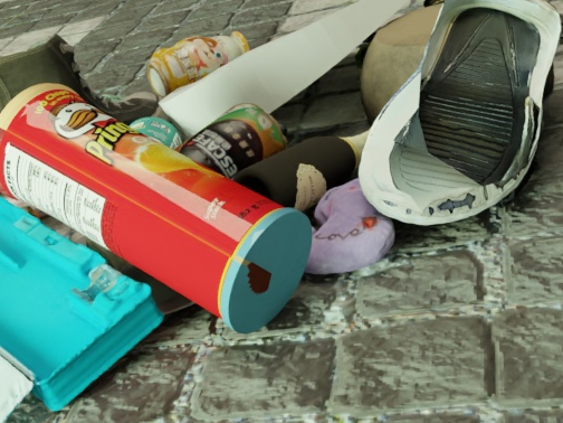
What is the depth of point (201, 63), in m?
1.065
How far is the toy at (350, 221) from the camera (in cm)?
68.8
